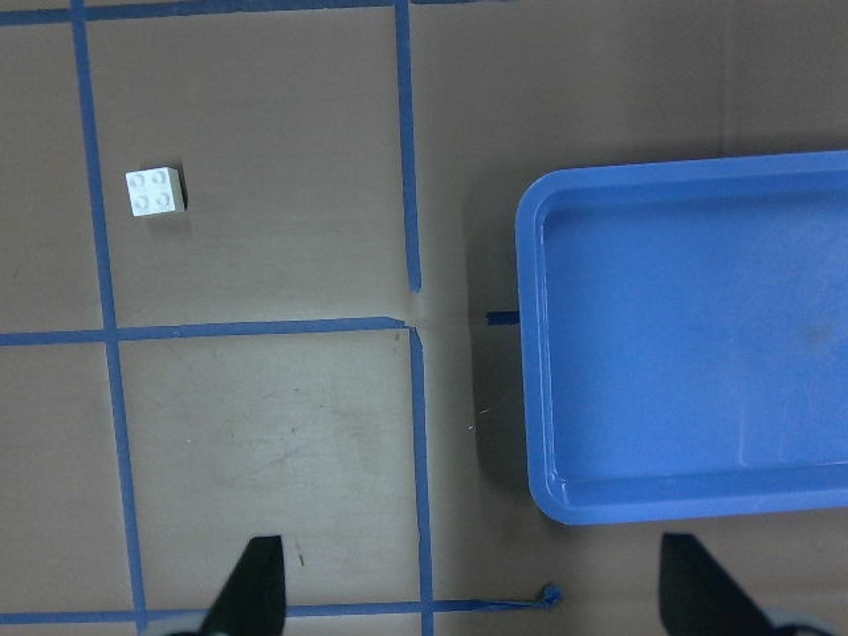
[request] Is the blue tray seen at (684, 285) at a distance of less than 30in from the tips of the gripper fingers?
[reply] Yes.
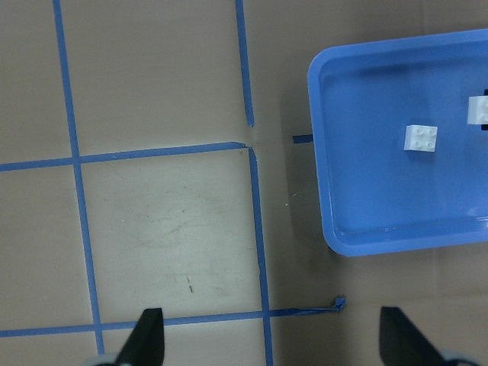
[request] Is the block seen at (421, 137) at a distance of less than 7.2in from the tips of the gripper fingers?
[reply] No.
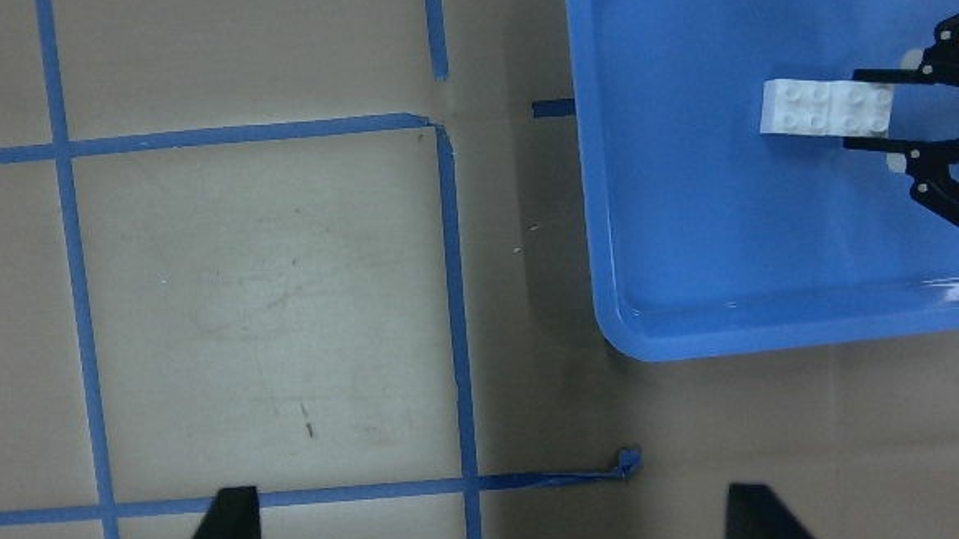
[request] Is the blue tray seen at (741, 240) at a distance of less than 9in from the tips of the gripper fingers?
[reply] No.
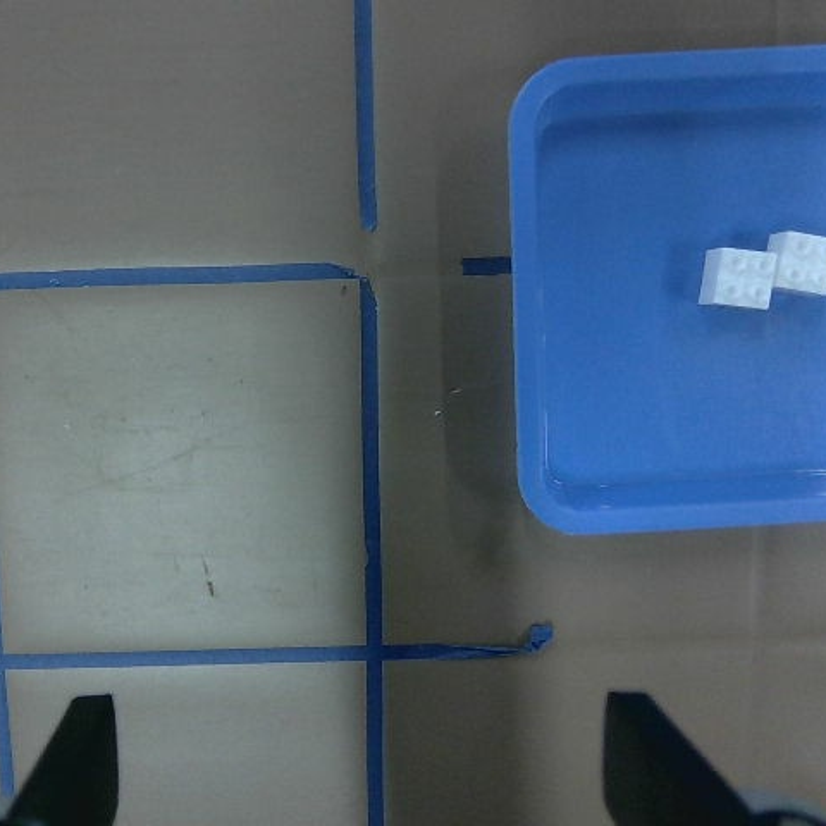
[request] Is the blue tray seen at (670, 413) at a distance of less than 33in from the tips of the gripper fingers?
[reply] Yes.
